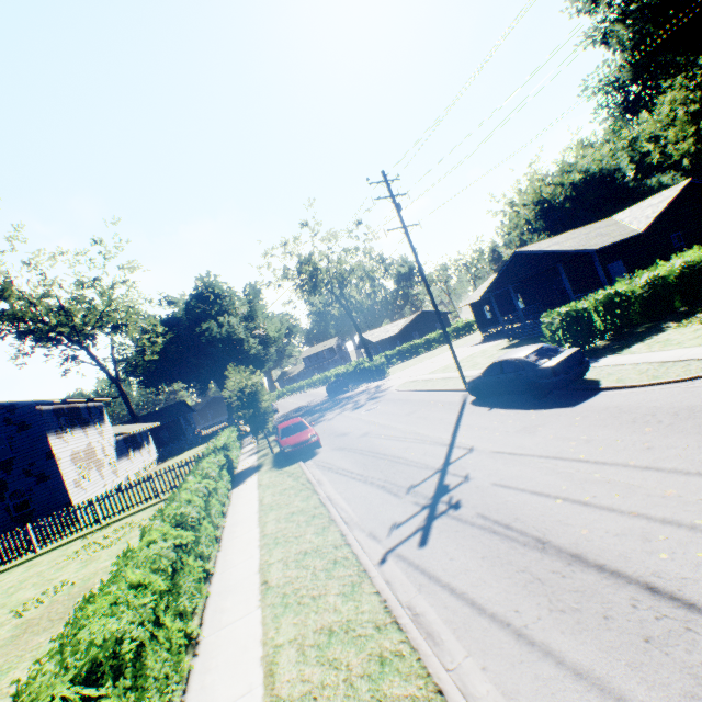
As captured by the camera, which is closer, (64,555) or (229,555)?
(229,555)

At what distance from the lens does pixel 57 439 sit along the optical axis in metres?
23.5

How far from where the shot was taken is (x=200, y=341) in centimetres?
5853

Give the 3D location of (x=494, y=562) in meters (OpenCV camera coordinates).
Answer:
(2.23, 3.29, 5.47)

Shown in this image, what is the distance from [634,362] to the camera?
470 inches

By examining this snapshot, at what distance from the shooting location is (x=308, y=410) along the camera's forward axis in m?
36.5

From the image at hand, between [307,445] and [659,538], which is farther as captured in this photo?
[307,445]

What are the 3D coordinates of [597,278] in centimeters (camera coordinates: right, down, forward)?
(1918, -568, 2734)

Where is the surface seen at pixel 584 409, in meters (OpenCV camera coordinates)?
(6.58, 1.66, 9.91)

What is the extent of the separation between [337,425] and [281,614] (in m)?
16.2

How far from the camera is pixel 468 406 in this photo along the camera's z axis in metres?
14.8

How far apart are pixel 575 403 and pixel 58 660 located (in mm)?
12222

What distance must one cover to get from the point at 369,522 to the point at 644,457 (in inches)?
225

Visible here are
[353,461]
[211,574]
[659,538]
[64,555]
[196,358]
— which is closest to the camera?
[659,538]

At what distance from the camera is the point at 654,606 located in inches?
153

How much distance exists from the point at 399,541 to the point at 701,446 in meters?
5.72

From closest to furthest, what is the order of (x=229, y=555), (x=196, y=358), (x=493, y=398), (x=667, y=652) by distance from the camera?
(x=667, y=652) → (x=229, y=555) → (x=493, y=398) → (x=196, y=358)

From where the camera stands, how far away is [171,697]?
512cm

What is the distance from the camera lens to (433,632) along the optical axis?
4.65 metres

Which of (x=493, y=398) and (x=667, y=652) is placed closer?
(x=667, y=652)

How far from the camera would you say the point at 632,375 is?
10773 millimetres

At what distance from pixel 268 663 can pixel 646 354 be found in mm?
14247

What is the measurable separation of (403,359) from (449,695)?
167 feet
